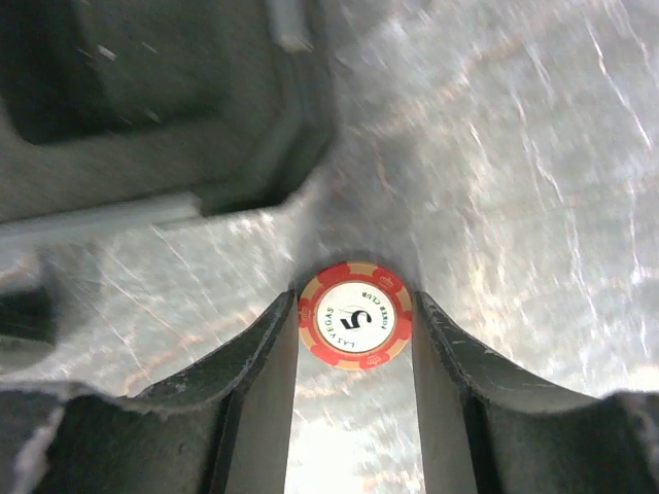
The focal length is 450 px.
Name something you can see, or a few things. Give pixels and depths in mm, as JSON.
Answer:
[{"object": "red-and-white poker chip", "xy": [355, 326], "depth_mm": 147}]

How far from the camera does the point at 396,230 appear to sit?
0.469 feet

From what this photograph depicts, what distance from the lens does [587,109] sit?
0.127 metres

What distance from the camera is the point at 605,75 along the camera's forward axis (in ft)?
0.407

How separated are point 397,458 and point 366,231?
0.302 feet

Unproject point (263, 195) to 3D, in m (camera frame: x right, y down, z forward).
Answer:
(-0.012, -0.010, 0.084)

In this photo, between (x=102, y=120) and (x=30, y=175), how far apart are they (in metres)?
0.023

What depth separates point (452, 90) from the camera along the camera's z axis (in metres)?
0.129

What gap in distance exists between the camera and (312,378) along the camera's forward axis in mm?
162

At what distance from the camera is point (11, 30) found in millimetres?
87

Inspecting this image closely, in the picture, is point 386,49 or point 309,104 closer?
point 309,104

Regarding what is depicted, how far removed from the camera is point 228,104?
0.265 ft

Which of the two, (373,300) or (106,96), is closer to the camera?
(106,96)

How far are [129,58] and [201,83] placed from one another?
1.6cm

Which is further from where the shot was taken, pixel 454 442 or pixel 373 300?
pixel 373 300

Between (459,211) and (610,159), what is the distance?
49 mm

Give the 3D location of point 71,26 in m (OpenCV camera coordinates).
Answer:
(-0.055, -0.047, 0.099)

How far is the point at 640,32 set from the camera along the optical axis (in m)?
0.120
